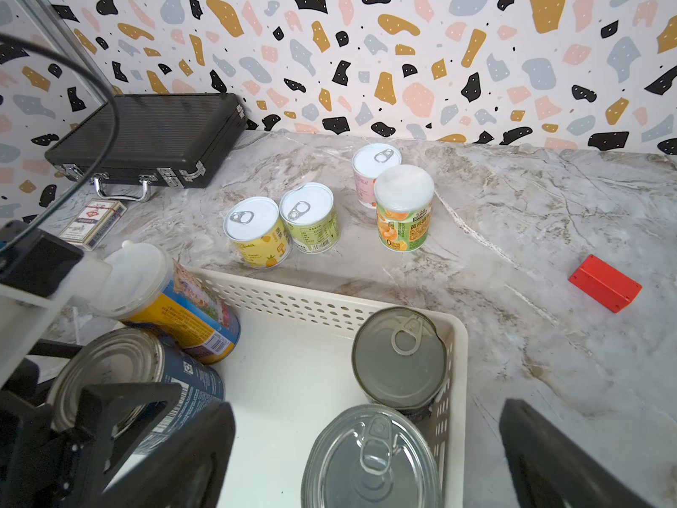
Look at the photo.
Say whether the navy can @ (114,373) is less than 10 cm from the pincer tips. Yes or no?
No.
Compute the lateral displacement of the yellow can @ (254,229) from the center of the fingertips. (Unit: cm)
15.3 cm to the left.
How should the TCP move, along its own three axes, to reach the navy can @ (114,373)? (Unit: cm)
20.9 cm to the left; 9.8 cm down; 10.2 cm forward.
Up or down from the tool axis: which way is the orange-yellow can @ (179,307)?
Down.
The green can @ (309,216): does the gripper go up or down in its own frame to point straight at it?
Down.
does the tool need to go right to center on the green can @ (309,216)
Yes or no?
No.
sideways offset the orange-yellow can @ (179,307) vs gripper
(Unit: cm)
17.6 cm to the left.
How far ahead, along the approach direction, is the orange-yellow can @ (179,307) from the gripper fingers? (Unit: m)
0.149 m.
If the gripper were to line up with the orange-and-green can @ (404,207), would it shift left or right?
Right.
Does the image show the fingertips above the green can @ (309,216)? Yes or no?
No.
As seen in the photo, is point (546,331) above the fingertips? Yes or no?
Yes.
